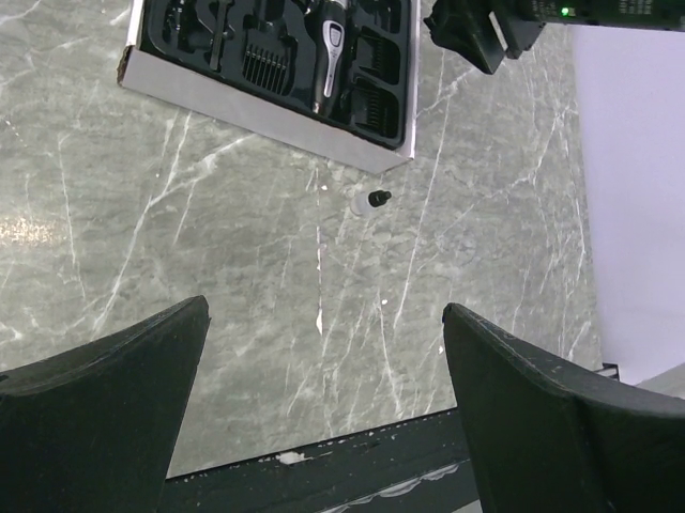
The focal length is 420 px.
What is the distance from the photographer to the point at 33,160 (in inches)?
11.72

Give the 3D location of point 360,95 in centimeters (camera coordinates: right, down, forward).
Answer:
(1.9, -16.4, 41.9)

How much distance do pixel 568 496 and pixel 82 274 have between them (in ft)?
1.090

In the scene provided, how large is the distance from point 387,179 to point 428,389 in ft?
0.834

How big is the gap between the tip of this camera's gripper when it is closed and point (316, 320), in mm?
273

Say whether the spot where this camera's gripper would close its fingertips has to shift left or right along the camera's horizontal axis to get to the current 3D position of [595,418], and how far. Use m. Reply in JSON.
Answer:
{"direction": "right", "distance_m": 0.043}

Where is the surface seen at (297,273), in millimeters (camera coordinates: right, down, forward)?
(-43, 13, 411)

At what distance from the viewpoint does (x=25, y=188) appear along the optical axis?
29.3 centimetres

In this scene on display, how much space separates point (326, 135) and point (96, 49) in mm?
199

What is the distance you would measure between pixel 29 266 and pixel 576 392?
13.37 inches

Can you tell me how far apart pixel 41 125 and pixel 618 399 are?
1.225 ft

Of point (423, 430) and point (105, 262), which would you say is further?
point (423, 430)

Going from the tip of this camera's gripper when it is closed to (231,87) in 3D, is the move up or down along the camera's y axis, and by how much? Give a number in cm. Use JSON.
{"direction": "up", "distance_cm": 15.6}

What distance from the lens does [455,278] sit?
0.544m

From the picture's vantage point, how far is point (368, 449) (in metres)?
0.437

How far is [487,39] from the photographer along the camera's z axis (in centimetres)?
32.0

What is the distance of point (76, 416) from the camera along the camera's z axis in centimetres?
7.7

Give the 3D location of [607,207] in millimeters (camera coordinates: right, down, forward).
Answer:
(508, -98, 791)

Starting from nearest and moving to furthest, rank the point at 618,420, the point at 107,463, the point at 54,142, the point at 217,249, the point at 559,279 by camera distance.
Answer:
the point at 618,420
the point at 107,463
the point at 54,142
the point at 217,249
the point at 559,279

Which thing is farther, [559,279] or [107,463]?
[559,279]

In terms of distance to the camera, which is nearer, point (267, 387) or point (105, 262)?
point (105, 262)

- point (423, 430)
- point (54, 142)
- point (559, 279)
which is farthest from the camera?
point (559, 279)

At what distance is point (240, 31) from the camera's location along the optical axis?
0.344 m

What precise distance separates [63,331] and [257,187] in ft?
0.644

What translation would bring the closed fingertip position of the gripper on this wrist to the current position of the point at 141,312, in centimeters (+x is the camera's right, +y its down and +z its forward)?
(-15.1, 2.4, 17.9)

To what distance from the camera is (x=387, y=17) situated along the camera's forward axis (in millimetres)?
451

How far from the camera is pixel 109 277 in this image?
0.318 metres
